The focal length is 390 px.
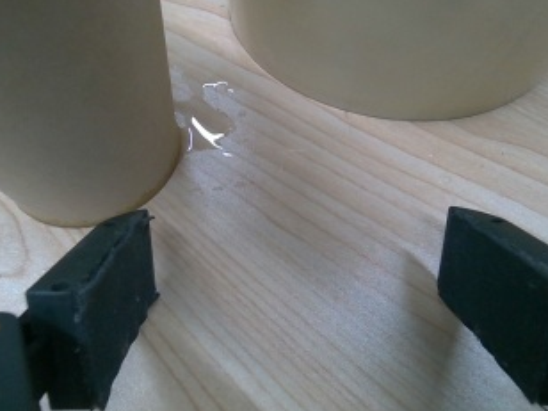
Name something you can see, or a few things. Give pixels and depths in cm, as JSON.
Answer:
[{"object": "cup", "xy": [420, 43], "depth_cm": 10.5}]

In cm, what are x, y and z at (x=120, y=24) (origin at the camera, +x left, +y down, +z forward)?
(2.8, -3.3, 6.9)

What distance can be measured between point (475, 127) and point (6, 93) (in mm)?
132

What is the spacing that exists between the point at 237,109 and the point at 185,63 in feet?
0.10

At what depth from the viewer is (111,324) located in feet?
0.22

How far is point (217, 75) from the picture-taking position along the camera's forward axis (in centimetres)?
14.1

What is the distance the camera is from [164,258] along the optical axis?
0.350 feet

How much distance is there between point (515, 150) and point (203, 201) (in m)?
0.10

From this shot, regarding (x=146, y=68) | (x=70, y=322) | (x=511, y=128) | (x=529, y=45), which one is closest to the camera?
(x=70, y=322)

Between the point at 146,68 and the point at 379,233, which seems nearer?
the point at 146,68

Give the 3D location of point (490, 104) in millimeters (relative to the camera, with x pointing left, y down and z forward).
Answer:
(-72, -34, 130)

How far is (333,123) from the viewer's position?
0.13 metres

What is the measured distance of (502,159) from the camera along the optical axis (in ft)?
0.41

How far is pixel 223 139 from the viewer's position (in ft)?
0.42

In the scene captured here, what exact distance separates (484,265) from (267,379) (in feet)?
0.18

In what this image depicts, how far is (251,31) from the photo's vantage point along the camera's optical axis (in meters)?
0.14

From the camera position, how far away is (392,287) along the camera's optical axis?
10.4 centimetres

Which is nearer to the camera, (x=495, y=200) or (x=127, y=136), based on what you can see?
(x=127, y=136)
